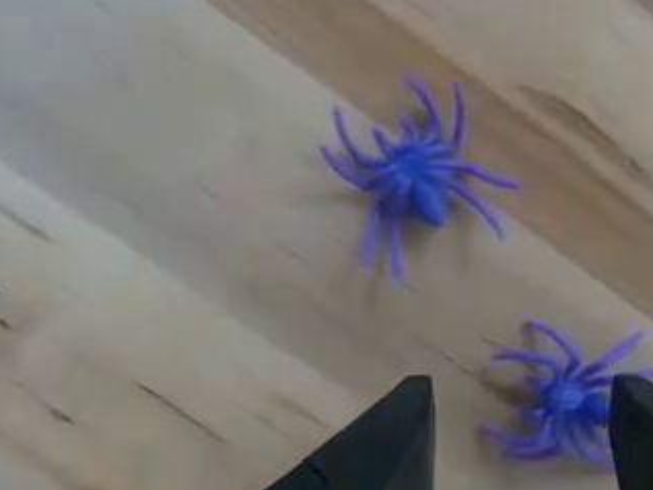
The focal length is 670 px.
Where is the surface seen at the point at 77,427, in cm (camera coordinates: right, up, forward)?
(-4.5, -3.4, 13.4)

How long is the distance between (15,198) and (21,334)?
2.5 centimetres

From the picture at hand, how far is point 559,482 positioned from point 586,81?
0.249ft

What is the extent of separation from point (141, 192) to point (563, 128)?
7.7cm

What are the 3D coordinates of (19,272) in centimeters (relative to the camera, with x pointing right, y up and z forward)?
(-5.4, -0.5, 13.4)

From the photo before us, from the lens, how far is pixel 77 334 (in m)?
0.133

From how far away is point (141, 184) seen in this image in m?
0.130

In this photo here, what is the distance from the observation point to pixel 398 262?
12.3 cm

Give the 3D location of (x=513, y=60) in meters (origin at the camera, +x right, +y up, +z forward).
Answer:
(0.034, 0.033, 0.118)

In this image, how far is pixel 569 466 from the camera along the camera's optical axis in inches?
4.69

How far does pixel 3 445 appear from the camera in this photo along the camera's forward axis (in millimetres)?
136

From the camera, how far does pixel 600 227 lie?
11.6 centimetres

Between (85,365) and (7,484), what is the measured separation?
1.09 inches

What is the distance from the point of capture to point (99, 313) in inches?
5.21

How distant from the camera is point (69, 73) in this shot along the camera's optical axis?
13.1cm

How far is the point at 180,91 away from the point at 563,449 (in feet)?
0.316

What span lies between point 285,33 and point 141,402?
7.2 cm

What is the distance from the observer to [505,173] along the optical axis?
0.119 meters
